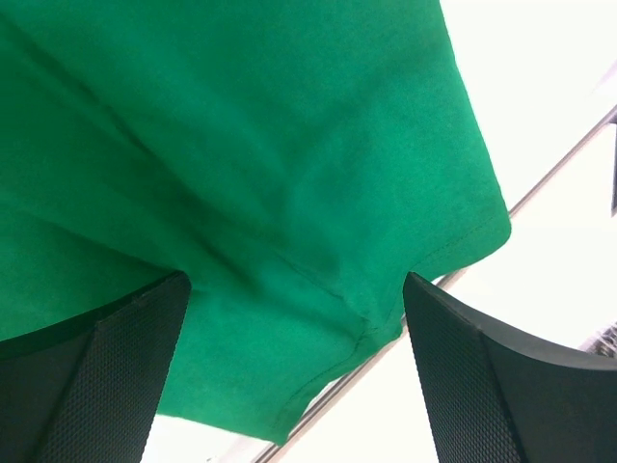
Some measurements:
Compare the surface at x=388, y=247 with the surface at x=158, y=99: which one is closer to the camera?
The surface at x=158, y=99
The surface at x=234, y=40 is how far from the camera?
11.5 cm
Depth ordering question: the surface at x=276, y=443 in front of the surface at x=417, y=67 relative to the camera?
No
